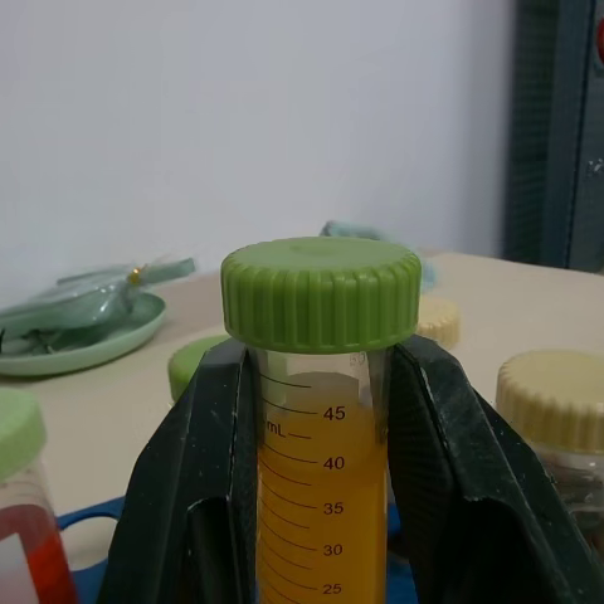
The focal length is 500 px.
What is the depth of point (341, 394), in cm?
8.2
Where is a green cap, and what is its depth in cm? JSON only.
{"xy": [310, 295], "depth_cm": 7.1}
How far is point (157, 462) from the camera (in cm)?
6.6
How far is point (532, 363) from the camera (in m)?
0.130
